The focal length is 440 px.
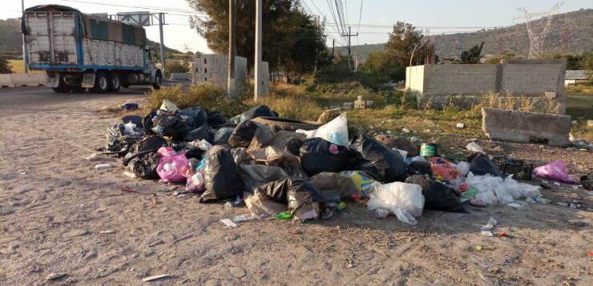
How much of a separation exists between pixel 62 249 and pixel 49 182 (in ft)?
7.09

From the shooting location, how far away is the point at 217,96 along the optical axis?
35.8 ft

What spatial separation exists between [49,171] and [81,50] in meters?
13.3

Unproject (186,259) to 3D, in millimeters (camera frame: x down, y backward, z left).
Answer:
(861, -3215, 811)

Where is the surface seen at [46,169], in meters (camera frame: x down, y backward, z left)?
(0.35, -5.72, 3.28)

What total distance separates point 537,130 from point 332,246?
683 centimetres

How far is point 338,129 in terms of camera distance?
5305mm

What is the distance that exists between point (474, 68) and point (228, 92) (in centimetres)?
793

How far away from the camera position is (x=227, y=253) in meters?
3.35

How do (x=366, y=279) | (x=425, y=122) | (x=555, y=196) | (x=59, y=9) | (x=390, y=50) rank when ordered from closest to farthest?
(x=366, y=279), (x=555, y=196), (x=425, y=122), (x=59, y=9), (x=390, y=50)

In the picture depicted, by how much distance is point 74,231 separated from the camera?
371cm

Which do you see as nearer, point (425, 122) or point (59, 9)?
point (425, 122)

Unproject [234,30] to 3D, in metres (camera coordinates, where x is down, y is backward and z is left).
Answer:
(-3.61, -14.06, 2.00)

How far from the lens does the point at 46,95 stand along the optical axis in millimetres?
16938

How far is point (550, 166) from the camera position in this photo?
5.95 metres

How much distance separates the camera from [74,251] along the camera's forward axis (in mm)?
3307

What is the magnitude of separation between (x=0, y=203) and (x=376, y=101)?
14.3m

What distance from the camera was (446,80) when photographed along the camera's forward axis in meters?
14.2

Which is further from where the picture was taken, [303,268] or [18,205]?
[18,205]

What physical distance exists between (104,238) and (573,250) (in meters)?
3.79

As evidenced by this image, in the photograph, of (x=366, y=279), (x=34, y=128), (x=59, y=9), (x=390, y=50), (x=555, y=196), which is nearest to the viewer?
(x=366, y=279)

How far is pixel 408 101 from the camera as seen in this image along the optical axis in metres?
15.4

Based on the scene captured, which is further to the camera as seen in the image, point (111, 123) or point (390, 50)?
point (390, 50)
